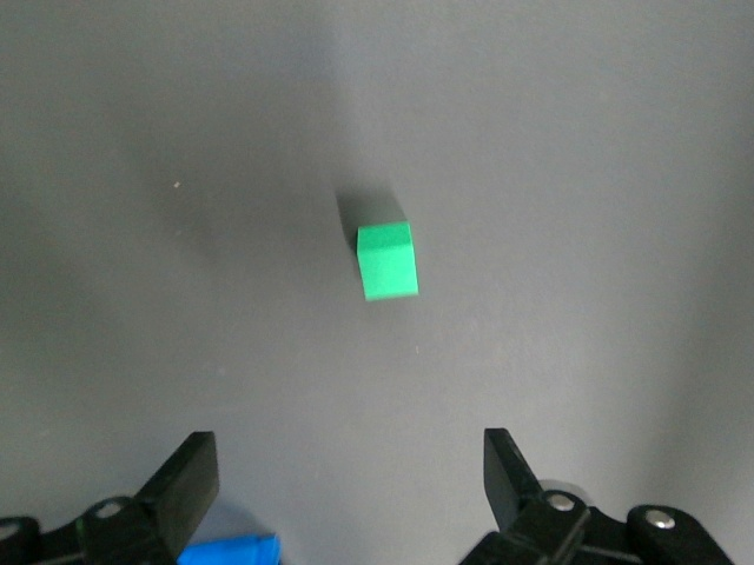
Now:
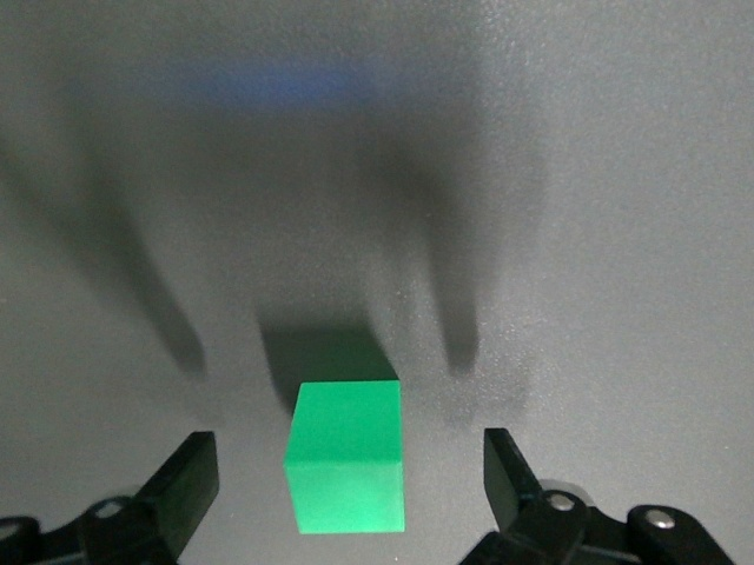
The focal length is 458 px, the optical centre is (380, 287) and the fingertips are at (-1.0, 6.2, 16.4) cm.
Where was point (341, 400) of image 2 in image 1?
[381, 242]
